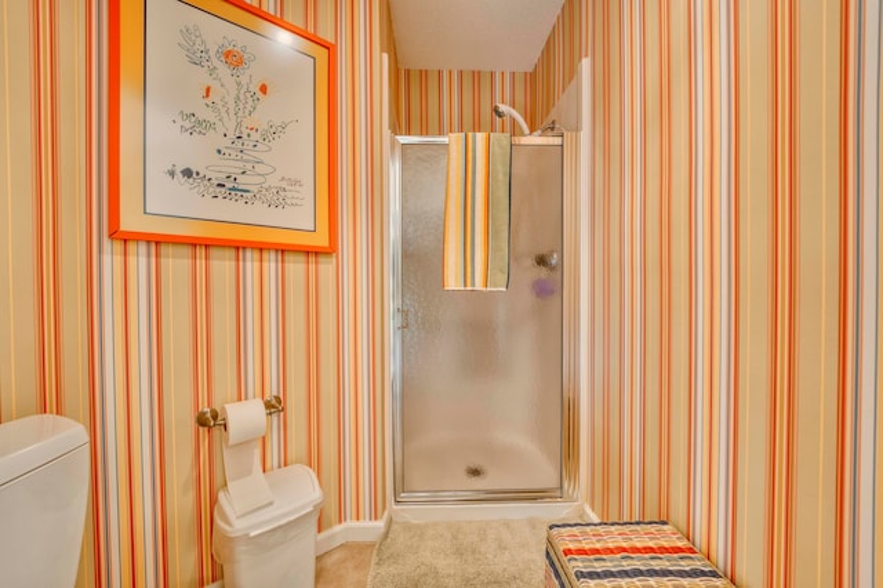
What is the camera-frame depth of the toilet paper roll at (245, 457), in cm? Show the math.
Opposite edges: (242, 400), (250, 513)
Actual span across the view ≈ 35.0 cm
Span in pixels = √((250 − 242)² + (513 − 400)²) = 113 px
Focal length ≈ 400 px
Distance from the camera = focal length × actual span / span in pixels = 400 × 35.0 / 113 = 123.9 cm
